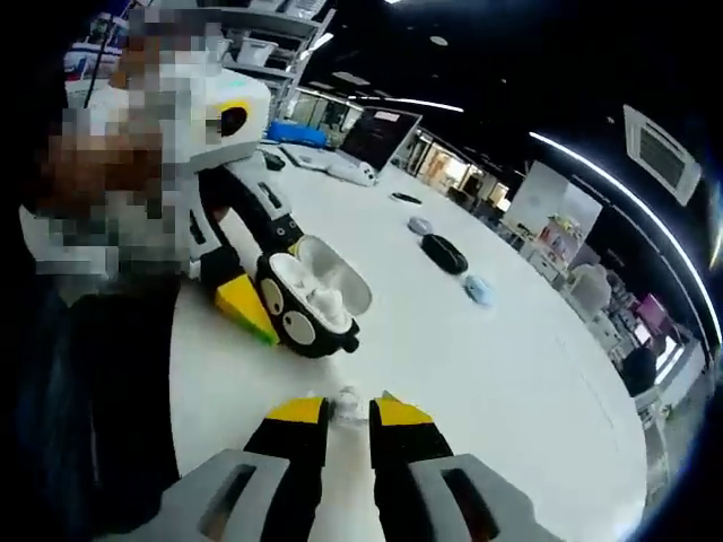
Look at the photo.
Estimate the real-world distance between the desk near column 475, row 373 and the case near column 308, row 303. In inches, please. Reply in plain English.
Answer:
Straight line: 6.7 inches.
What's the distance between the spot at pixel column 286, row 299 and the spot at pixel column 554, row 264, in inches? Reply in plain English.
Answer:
They're about 126.0 inches apart.
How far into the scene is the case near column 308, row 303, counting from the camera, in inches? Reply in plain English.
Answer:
5.0 inches or so.
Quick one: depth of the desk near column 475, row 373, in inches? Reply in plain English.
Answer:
Approximately 7.6 inches.
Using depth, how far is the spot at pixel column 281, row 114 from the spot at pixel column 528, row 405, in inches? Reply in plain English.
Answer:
Close to 88.7 inches.
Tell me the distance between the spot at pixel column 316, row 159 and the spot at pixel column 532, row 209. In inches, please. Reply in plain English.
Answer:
That's roughly 188.2 inches.
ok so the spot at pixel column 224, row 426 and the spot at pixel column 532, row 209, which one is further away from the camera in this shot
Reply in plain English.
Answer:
the spot at pixel column 532, row 209
